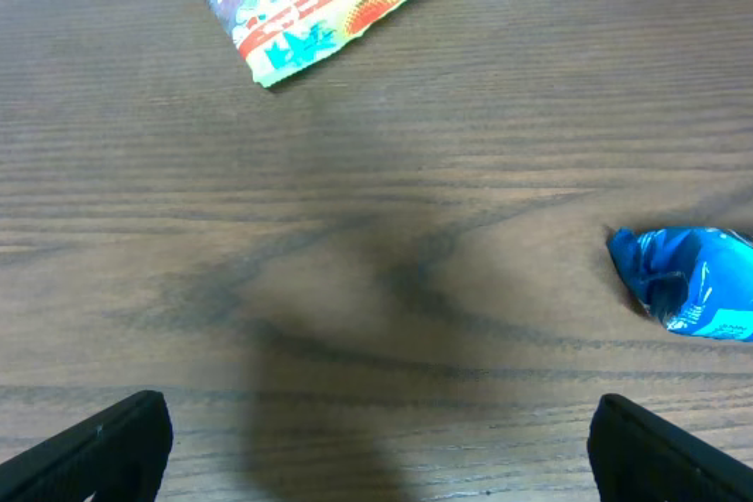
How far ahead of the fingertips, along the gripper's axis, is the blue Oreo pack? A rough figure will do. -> 3 inches ahead.
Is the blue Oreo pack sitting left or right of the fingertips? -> The blue Oreo pack? right.
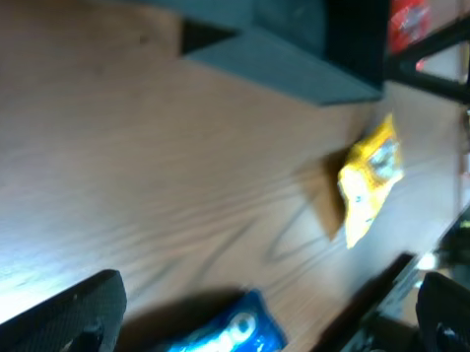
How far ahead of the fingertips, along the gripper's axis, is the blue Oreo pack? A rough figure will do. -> 4 inches ahead.
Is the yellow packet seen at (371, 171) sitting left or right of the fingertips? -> The yellow packet seen at (371, 171)? right.
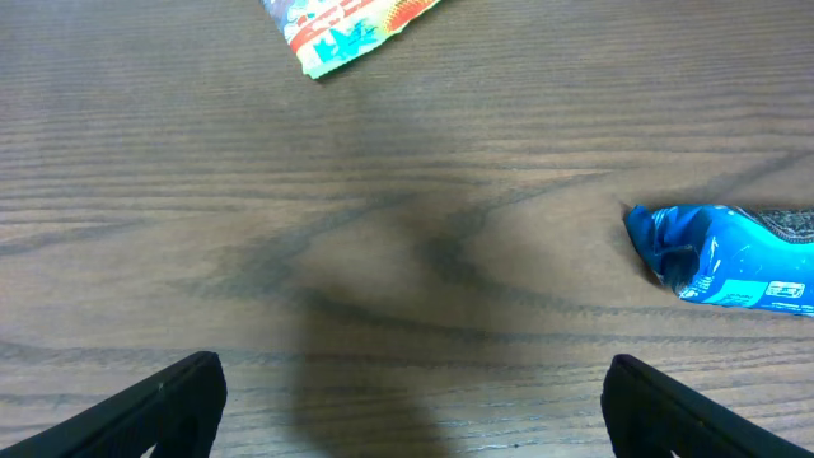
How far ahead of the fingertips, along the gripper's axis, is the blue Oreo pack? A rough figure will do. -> 3 inches ahead.
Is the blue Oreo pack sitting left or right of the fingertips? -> The blue Oreo pack? right.
